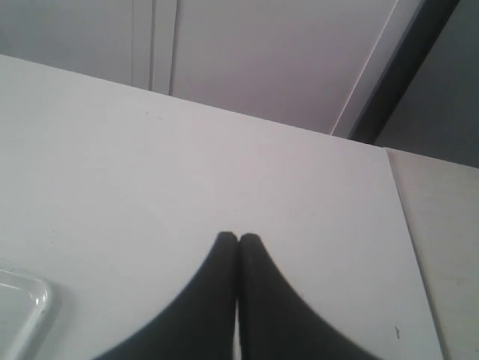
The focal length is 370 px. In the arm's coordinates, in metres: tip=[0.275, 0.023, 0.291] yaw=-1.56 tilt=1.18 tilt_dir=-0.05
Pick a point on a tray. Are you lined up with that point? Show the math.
Tray: pixel (25, 310)
Where the gripper would land if lowered vertically: below the picture
Offset right in the picture ≈ -0.171 m
Offset up in the picture ≈ 0.108 m
Picture right, in the arm's axes = (cos(yaw), sin(yaw)) = (cos(-1.56), sin(-1.56)) = (0.011, -1.000)
Picture up, in the arm's axes = (-sin(yaw), cos(yaw)) = (1.000, 0.011)
Move = offset right · picture right + offset up · picture up = -0.171 · (0.011, -1.000) + 0.108 · (1.000, 0.011) = (0.106, 0.172) m
Goal = tip + move = (0.275, 0.023) + (0.106, 0.172) = (0.381, 0.195) m
Distance to move = √(0.106² + 0.172²) = 0.202 m
Lined up (within 0.02 m)? 0.202 ≥ 0.02, so no
